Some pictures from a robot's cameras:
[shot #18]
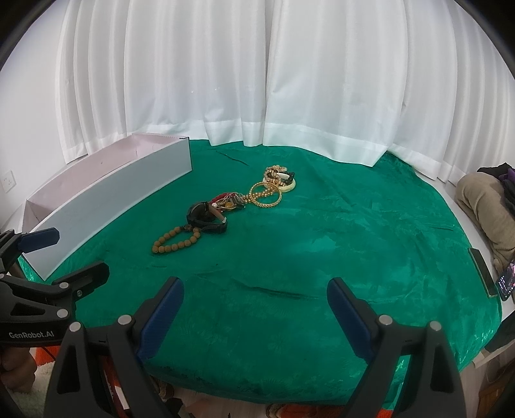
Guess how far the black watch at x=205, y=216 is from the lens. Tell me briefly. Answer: 34.7 cm or so.
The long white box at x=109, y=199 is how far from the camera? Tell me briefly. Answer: Roughly 32.9 cm from the viewpoint.
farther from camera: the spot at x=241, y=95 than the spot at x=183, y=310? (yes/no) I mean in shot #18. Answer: yes
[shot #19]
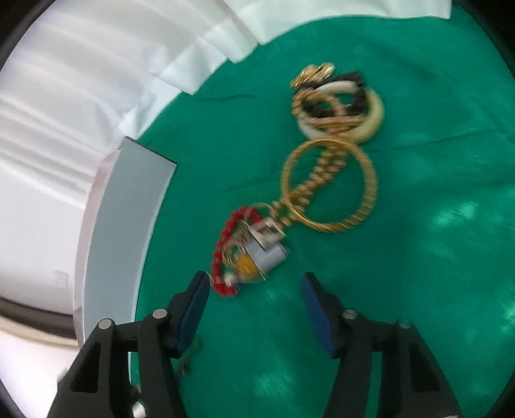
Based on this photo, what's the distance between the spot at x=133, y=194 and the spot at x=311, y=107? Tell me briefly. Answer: Straight line: 25.0 cm.
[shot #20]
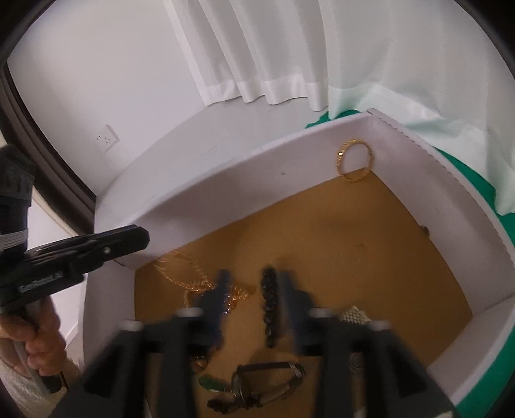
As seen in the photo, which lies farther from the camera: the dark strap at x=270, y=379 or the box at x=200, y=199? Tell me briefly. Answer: Looks like the box.
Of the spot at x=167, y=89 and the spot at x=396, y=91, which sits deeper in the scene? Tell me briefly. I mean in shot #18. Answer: That's the spot at x=167, y=89.
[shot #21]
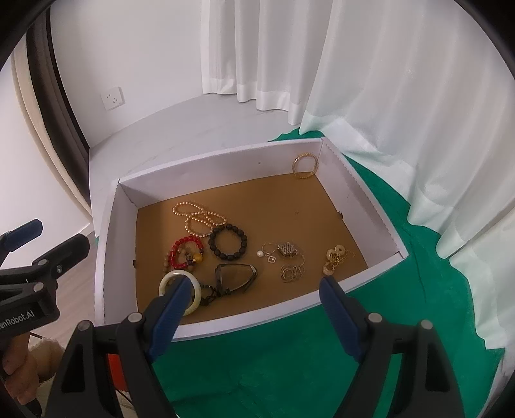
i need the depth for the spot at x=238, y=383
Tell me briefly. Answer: Around 23.0 cm.
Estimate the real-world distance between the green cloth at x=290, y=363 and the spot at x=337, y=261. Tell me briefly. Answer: 20.6 cm or so.
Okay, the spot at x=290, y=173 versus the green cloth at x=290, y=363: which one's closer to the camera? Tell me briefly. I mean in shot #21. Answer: That would be the green cloth at x=290, y=363.
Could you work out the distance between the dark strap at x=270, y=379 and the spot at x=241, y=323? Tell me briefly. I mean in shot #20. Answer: It's about 7.4 cm.
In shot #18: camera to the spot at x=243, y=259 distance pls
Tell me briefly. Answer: Somewhere near 28.7 cm.
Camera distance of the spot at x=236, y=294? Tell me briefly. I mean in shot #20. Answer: That's 22.9 cm.
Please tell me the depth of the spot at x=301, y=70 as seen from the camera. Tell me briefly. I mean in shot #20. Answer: Looks like 39.0 cm.
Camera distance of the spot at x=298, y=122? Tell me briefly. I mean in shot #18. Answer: About 61.7 cm from the camera.
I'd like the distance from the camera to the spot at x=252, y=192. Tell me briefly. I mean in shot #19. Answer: I'd estimate 18.0 cm.
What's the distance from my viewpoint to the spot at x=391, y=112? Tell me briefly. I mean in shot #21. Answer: It's roughly 35.0 cm from the lens.
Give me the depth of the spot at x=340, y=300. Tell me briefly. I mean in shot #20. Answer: Roughly 18.8 cm from the viewpoint.
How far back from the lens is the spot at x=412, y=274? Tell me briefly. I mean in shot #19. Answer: Maybe 8.8 cm.
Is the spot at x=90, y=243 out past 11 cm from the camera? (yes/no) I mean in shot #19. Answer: yes
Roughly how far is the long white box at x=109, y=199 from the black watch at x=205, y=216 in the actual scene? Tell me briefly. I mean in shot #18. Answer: Just about 21.8 cm.
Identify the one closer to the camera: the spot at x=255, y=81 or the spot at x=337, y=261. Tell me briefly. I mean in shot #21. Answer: Should be the spot at x=337, y=261.
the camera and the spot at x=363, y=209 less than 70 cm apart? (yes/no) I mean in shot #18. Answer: yes
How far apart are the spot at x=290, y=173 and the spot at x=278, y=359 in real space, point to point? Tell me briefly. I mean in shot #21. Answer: About 40.5 cm apart.
